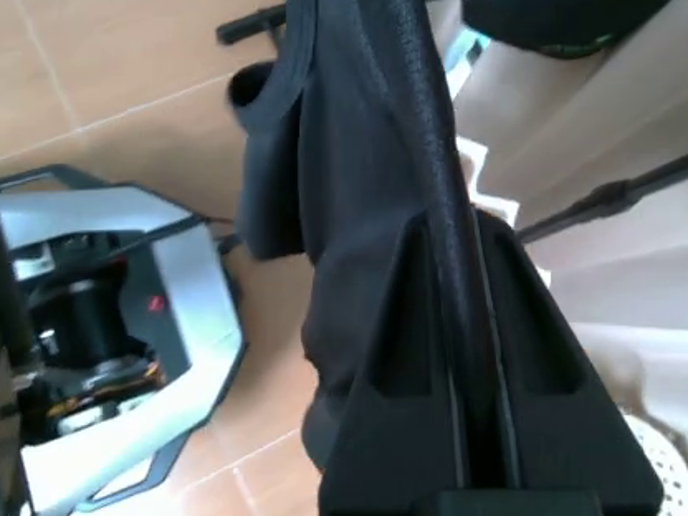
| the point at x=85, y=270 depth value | 980 mm |
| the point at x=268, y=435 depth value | 1241 mm |
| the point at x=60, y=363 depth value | 1007 mm |
